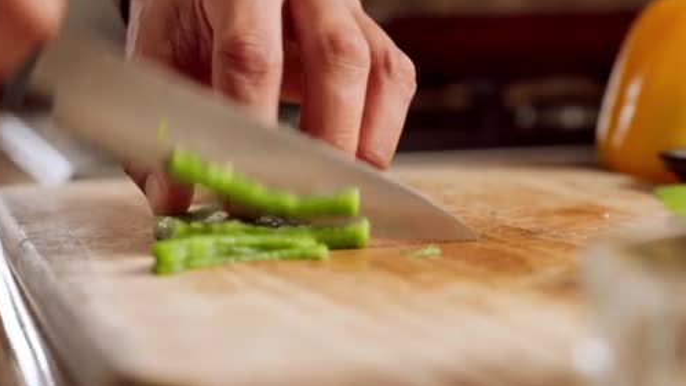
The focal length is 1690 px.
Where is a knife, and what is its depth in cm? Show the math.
Location: (211, 131)
Endpoints: (29, 65), (471, 230)
Size in pixels = √((471 - 29)² + (230 - 65)²) = 472 px
True size ≈ 15.4 cm
Depth = focal length · true size / size in pixels = 1690 · 15.4 / 472 = 55.1 cm
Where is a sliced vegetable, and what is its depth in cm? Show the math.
Location: (236, 226)
Endpoints: (159, 226), (368, 235)
Size in pixels = √((368 - 159)² + (235 - 226)²) = 209 px
True size ≈ 7.1 cm
Depth = focal length · true size / size in pixels = 1690 · 7.1 / 209 = 57.4 cm
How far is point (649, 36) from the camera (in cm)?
84.2
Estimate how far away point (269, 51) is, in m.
0.609
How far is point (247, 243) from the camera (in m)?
0.554
